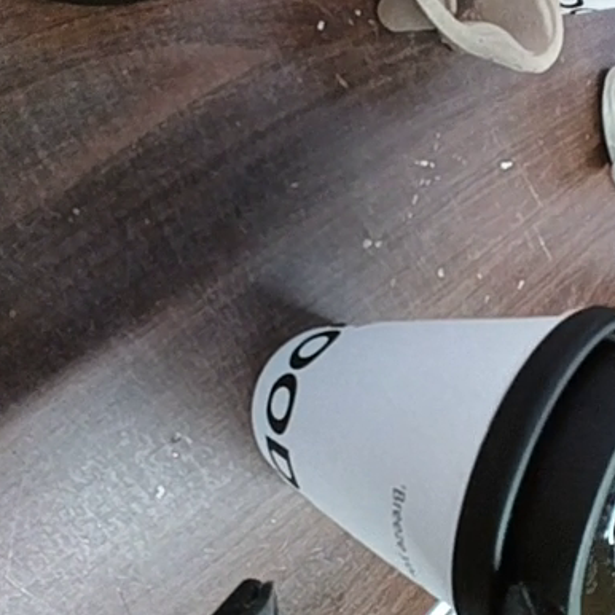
Could you tell me how far to the left or right the cup at (x=483, y=451) is from the fingers (centimeters)?
-> right: 1.7 centimetres
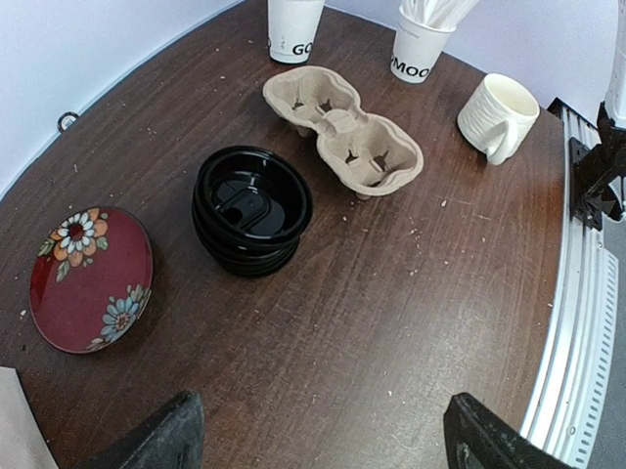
Could you tell me how far to the left or right the red flowered plate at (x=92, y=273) is from the fingers?
(a) right: 23.9 centimetres
(b) left: 23.9 centimetres
-> b
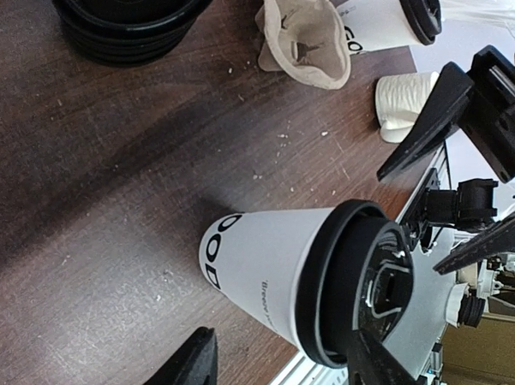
Could you tell me how far to the left or right the cup at (x=319, y=275) is from the fingers (centimeters)?
-> right: 1.4 centimetres
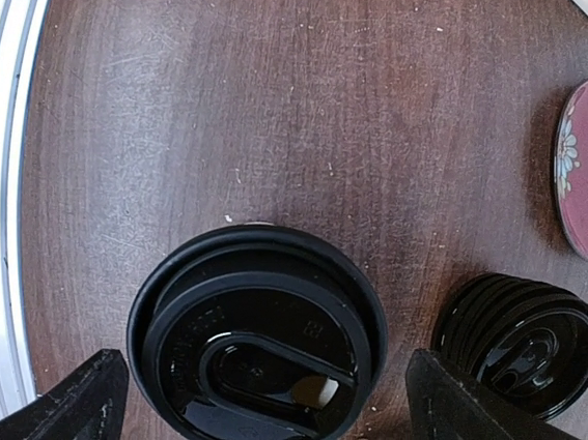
Could you tell me how far to the left or right the red floral plate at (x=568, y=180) is from the fingers?
(a) right: 24.3 centimetres
(b) left: 24.3 centimetres
-> a
